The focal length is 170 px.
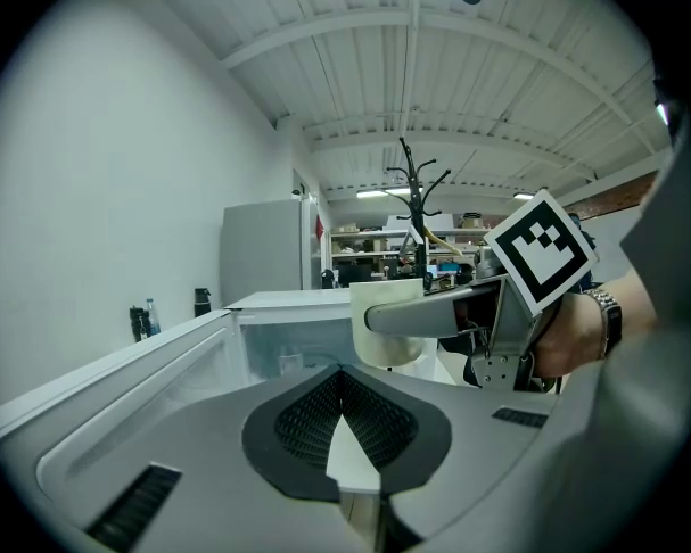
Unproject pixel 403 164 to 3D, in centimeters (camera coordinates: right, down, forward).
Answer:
(101.1, -193.3, 258.2)

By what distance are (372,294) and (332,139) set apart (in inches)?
105.24

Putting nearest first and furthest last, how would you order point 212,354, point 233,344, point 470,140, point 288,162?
1. point 212,354
2. point 233,344
3. point 288,162
4. point 470,140

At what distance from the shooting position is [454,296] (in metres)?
0.114

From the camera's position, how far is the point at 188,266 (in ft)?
2.386

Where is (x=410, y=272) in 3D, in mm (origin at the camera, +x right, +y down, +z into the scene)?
(789, -48, 2021)

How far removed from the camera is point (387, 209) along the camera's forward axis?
12.184 ft

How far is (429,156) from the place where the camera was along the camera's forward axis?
234.1cm

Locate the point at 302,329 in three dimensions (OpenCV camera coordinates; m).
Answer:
(-0.151, 0.186, 0.577)

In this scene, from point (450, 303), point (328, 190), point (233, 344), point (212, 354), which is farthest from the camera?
point (328, 190)

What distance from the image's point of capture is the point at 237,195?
1086 millimetres

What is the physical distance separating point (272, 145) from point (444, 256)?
11.734 feet

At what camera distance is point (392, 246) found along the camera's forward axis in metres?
3.725

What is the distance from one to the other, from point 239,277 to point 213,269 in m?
0.214

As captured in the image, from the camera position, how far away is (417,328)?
0.129m

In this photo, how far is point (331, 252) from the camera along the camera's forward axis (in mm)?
3654

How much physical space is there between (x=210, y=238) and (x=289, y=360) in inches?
38.26

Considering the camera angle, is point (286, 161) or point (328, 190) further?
point (328, 190)

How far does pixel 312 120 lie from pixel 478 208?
3.966 metres

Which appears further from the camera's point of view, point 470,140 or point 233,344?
point 470,140

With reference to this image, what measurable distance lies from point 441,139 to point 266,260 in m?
2.627

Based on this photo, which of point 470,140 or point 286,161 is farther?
point 470,140

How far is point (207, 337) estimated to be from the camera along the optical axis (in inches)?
7.43
